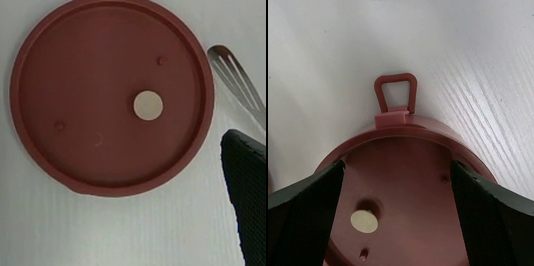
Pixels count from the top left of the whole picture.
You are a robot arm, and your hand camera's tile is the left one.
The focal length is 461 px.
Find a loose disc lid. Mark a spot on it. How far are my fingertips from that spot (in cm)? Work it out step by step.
Where the fingertips would meet: pixel (84, 142), depth ~ 14.9 cm
Loose disc lid: pixel (111, 94), depth ~ 33.0 cm
Ahead = object depth - fingertip depth = 33.0 - 14.9 = 18.1 cm
Right of the fingertips ~ 2.0 cm
Down from the fingertips ~ -1.1 cm
Total distance = sqrt(ahead**2 + right**2 + down**2) = sqrt(18.1**2 + 2.0**2 + (-1.1)**2) = 18.2 cm
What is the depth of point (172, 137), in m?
0.326
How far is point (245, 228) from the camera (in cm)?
12.7
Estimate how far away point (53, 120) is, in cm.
32.6
